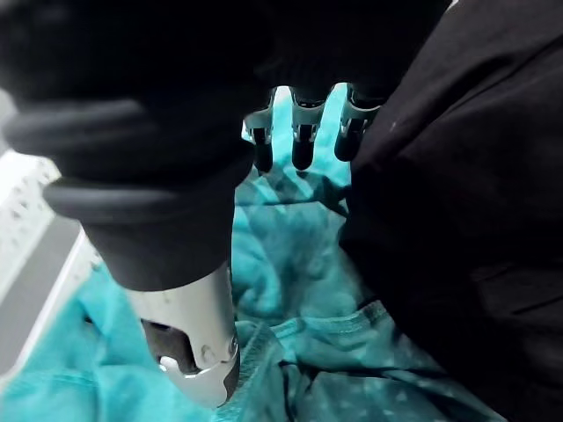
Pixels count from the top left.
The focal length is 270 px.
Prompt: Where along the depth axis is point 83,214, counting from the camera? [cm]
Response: 4.6 cm

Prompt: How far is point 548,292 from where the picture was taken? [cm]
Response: 9.7 cm

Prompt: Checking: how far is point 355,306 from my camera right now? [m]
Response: 0.142 m

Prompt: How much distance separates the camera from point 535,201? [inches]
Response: 4.3 in

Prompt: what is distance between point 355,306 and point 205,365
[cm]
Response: 9.2 cm

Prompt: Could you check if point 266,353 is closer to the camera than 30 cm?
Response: yes

